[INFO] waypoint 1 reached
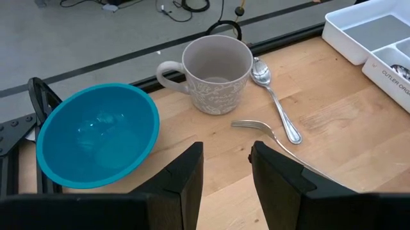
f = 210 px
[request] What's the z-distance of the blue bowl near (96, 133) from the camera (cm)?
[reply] 31.6 cm
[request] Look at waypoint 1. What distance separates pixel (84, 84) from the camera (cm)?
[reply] 150.5 cm
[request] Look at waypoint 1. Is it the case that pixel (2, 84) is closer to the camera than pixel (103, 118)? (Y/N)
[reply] N
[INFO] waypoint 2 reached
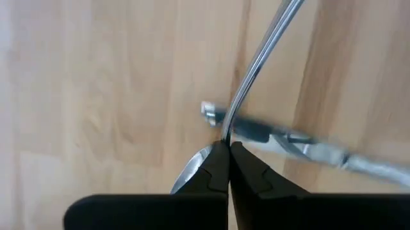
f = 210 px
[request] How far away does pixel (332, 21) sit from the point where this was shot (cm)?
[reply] 13.3 cm
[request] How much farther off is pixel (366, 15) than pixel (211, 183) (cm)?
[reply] 6.6 cm
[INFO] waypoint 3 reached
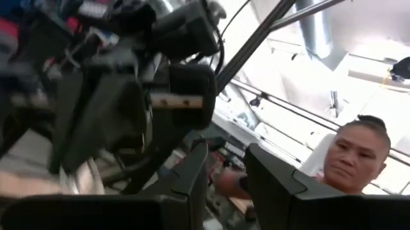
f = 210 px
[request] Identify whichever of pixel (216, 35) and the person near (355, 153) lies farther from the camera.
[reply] the person near (355, 153)
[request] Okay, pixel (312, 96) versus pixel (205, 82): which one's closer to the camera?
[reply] pixel (205, 82)
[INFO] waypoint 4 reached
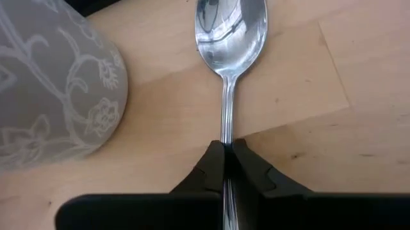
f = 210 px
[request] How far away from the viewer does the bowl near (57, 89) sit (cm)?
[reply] 7.6 cm
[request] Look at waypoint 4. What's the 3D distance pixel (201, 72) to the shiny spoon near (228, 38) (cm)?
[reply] 2.1 cm
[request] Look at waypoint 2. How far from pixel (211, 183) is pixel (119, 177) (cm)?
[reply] 14.4 cm
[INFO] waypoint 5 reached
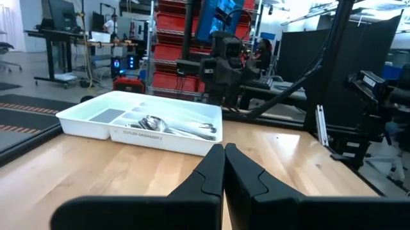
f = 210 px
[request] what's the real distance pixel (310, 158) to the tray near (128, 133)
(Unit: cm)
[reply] 47.4 cm
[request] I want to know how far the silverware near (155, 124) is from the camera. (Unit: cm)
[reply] 49.5 cm
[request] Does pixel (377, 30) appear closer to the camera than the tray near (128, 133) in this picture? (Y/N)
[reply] N
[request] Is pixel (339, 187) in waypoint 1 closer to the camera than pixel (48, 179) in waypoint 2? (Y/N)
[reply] Y
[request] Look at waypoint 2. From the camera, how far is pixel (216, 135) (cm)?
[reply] 16.0 cm
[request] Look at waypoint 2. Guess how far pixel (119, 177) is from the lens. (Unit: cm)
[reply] 18.0 cm
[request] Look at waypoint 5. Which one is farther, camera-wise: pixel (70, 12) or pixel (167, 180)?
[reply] pixel (70, 12)
